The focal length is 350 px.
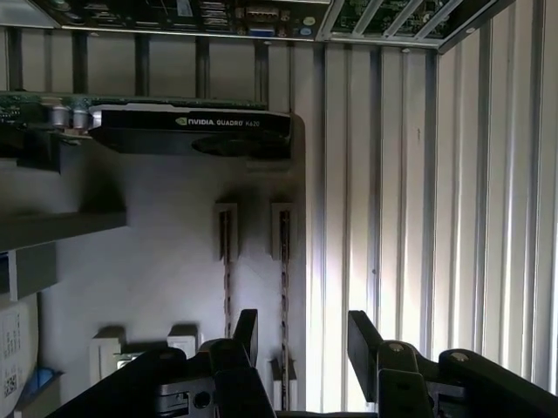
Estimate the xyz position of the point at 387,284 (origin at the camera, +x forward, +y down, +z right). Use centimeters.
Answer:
(24.4, 5.1, 7.7)

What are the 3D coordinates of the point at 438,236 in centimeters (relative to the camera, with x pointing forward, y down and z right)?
(24.6, 1.7, 11.4)

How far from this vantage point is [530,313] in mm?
256

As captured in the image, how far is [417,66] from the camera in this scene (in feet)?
0.78

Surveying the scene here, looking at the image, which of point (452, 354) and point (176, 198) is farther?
point (176, 198)

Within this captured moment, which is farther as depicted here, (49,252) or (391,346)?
(49,252)

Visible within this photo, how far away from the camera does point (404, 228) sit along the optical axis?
243 millimetres

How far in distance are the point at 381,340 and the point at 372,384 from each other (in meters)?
0.01

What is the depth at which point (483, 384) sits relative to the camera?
0.09m

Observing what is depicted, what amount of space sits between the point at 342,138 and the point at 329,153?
14 mm

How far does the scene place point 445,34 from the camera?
211 millimetres

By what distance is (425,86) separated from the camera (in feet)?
0.78

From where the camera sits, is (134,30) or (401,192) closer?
(134,30)

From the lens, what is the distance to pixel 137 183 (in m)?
0.22

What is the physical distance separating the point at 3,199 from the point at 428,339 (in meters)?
0.30

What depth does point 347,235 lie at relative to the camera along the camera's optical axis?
0.24 meters

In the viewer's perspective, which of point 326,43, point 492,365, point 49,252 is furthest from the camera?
point 326,43

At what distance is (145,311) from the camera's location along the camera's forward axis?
224 millimetres

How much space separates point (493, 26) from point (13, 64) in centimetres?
32.2

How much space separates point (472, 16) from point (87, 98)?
0.20m

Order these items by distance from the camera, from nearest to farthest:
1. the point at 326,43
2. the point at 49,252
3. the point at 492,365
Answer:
the point at 492,365 → the point at 49,252 → the point at 326,43

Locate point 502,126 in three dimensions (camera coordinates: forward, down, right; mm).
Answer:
(246, -62, 161)
